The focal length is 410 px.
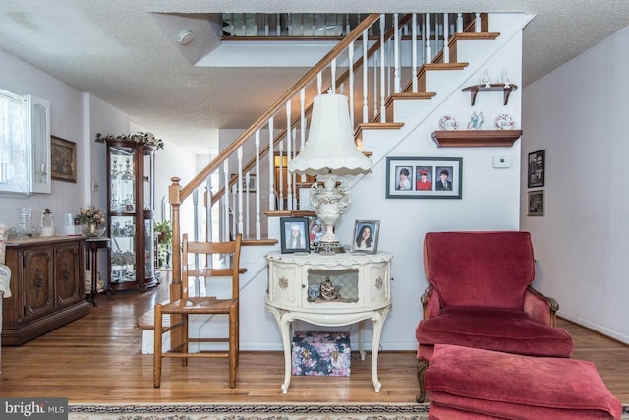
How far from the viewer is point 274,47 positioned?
4.44 m

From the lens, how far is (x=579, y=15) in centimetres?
317

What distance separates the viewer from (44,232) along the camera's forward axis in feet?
13.6

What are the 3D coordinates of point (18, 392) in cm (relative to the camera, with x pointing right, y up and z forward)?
(-180, -111, 248)

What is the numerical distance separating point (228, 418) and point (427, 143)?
2369 mm

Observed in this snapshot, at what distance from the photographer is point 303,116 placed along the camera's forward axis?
10.7 ft

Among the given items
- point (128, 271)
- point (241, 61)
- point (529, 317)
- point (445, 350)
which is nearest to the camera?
point (445, 350)

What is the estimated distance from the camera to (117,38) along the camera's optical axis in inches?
143

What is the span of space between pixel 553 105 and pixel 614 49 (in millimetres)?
949

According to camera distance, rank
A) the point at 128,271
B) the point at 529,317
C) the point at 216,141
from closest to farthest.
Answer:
the point at 529,317, the point at 128,271, the point at 216,141

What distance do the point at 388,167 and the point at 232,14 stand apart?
2.83m

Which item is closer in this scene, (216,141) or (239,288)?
(239,288)

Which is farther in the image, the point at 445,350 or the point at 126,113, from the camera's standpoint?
the point at 126,113

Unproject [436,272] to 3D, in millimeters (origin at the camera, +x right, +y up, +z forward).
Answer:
(823, -423, 2750)

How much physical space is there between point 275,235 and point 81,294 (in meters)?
2.66

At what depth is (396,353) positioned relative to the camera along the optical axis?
3205mm

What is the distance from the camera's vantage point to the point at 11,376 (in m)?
2.77

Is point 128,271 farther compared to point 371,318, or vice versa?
point 128,271

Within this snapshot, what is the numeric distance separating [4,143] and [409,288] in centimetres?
398

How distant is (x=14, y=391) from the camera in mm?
2500

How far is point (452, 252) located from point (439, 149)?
89 centimetres

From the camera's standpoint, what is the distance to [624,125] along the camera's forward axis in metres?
3.50

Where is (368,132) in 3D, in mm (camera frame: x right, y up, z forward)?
(423, 613, 3229)
